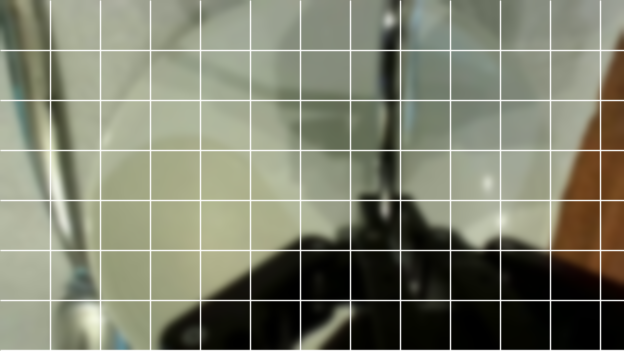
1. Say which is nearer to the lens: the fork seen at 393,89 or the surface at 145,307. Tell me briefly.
It's the fork seen at 393,89.
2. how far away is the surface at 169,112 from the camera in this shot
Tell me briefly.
It's roughly 15.6cm from the lens.
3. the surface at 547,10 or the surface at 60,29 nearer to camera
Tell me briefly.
The surface at 60,29, I think.
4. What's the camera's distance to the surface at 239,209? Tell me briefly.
Roughly 18.6cm from the viewpoint.
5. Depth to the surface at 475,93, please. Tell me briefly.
It's roughly 17.4cm from the lens.
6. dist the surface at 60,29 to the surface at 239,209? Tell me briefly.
My estimate is 10.5cm.
